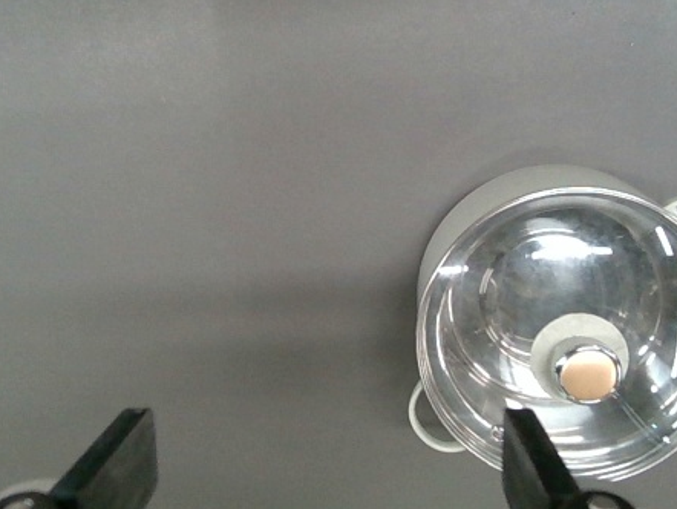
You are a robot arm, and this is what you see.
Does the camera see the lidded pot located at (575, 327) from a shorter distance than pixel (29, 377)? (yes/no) Yes.
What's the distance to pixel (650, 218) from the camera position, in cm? Around 45.4 centimeters.
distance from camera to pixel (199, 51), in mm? The depth is 583 millimeters.
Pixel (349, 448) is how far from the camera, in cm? Its depth is about 66.7 centimeters.
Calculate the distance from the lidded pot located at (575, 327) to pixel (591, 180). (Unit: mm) Approximately 131 millimeters.
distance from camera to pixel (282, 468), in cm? Roughly 68.7 centimeters.
